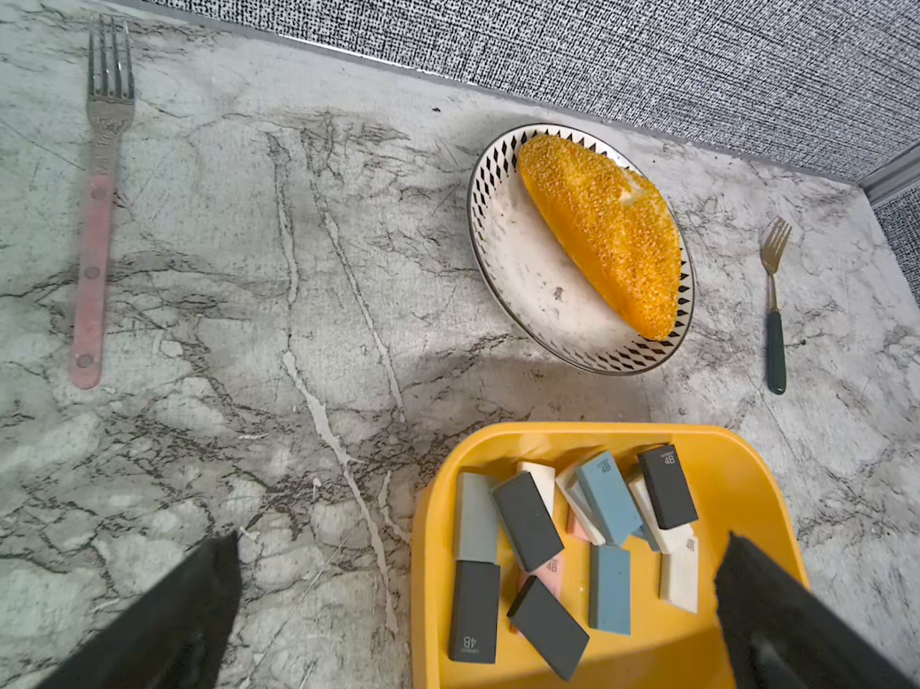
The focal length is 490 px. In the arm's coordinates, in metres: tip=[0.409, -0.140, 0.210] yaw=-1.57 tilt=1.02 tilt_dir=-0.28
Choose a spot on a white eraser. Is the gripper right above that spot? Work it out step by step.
White eraser: pixel (683, 561)
Going straight down, the gripper lands at: (315, 561)
Gap right in the image ≈ 0.236 m
Gap up in the image ≈ -0.002 m
Image right, in the arm's axes = (cos(yaw), sin(yaw)) = (cos(-1.57), sin(-1.57)) = (0.001, -1.000)
Image up, in the arm's axes = (-sin(yaw), cos(yaw)) = (1.000, 0.001)
Move = gap right * image right + gap up * image up = 0.236 * (0.001, -1.000) + (-0.002) * (1.000, 0.001) = (-0.002, -0.236) m
New position = tip + move = (0.409, -0.140) + (-0.002, -0.236) = (0.407, -0.376) m
Distance to move = sqrt((-0.002)^2 + (-0.236)^2) = 0.236 m
Lined up (within 0.02 m)? 0.236 >= 0.02, so no
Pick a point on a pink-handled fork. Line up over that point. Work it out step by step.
Pink-handled fork: pixel (109, 60)
Going straight down, the gripper lands at: (315, 561)
Gap right in the image ≈ -0.164 m
Gap up in the image ≈ 0.262 m
Image right, in the arm's axes = (cos(yaw), sin(yaw)) = (cos(-1.57), sin(-1.57)) = (0.001, -1.000)
Image up, in the arm's axes = (-sin(yaw), cos(yaw)) = (1.000, 0.001)
Move = gap right * image right + gap up * image up = -0.164 * (0.001, -1.000) + 0.262 * (1.000, 0.001) = (0.262, 0.164) m
New position = tip + move = (0.409, -0.140) + (0.262, 0.164) = (0.671, 0.024) m
Distance to move = sqrt(0.262^2 + 0.164^2) = 0.309 m
Lined up before the move (within 0.02 m)? 0.309 >= 0.02, so no
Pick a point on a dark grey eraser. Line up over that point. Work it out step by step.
Dark grey eraser: pixel (542, 619)
Going straight down, the gripper lands at: (315, 561)
Gap right in the image ≈ 0.119 m
Gap up in the image ≈ -0.027 m
Image right, in the arm's axes = (cos(yaw), sin(yaw)) = (cos(-1.57), sin(-1.57)) = (0.001, -1.000)
Image up, in the arm's axes = (-sin(yaw), cos(yaw)) = (1.000, 0.001)
Move = gap right * image right + gap up * image up = 0.119 * (0.001, -1.000) + (-0.027) * (1.000, 0.001) = (-0.027, -0.119) m
New position = tip + move = (0.409, -0.140) + (-0.027, -0.119) = (0.382, -0.259) m
Distance to move = sqrt((-0.027)^2 + (-0.119)^2) = 0.122 m
Lined up before the move (within 0.02 m)? 0.122 >= 0.02, so no
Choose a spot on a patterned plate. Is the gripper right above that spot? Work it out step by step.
Patterned plate: pixel (537, 282)
Going straight down, the gripper lands at: (315, 561)
Gap right in the image ≈ 0.138 m
Gap up in the image ≈ 0.173 m
Image right, in the arm's axes = (cos(yaw), sin(yaw)) = (cos(-1.57), sin(-1.57)) = (0.001, -1.000)
Image up, in the arm's axes = (-sin(yaw), cos(yaw)) = (1.000, 0.001)
Move = gap right * image right + gap up * image up = 0.138 * (0.001, -1.000) + 0.173 * (1.000, 0.001) = (0.173, -0.138) m
New position = tip + move = (0.409, -0.140) + (0.173, -0.138) = (0.582, -0.278) m
Distance to move = sqrt(0.173^2 + (-0.138)^2) = 0.221 m
Lined up (within 0.02 m)? 0.221 >= 0.02, so no
